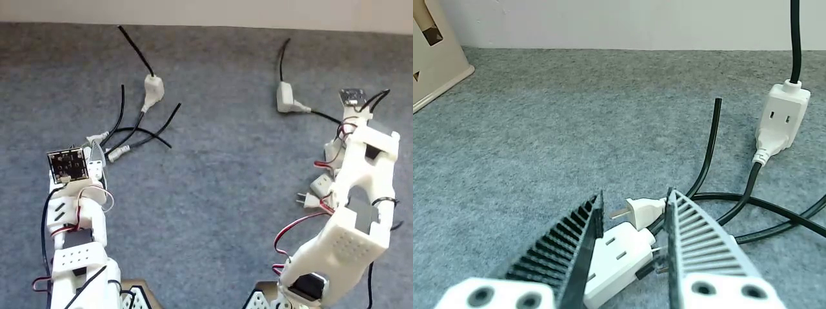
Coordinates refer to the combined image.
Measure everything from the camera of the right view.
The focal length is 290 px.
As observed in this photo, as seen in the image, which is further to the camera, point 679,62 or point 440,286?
point 679,62

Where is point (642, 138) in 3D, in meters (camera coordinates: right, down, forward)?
(0.022, -0.016, 0.274)

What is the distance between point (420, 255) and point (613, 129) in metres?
0.187

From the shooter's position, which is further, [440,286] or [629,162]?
[629,162]

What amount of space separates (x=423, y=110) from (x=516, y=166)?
0.185 m

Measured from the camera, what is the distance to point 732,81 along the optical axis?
325mm

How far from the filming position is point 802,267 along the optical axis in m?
0.173

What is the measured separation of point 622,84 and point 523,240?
0.215 meters

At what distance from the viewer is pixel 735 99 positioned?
0.300 meters

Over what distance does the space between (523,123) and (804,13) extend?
34.2cm

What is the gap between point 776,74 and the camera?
1.070 feet

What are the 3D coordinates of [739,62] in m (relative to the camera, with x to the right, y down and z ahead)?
(0.144, -0.112, 0.353)

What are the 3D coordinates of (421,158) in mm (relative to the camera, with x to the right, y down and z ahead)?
(-197, 4, 289)

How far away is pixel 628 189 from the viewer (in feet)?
0.755

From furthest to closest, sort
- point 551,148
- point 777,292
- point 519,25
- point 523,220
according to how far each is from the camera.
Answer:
point 519,25, point 551,148, point 523,220, point 777,292

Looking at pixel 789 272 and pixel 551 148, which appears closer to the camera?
pixel 789 272

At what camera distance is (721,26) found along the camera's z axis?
1.182ft

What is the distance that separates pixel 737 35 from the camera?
363 mm

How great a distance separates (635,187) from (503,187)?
112 mm

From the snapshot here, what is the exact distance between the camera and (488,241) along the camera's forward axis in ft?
0.692

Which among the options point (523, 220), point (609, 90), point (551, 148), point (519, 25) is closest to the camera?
point (523, 220)

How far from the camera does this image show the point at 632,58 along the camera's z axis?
0.394 metres

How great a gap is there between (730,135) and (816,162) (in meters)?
0.068
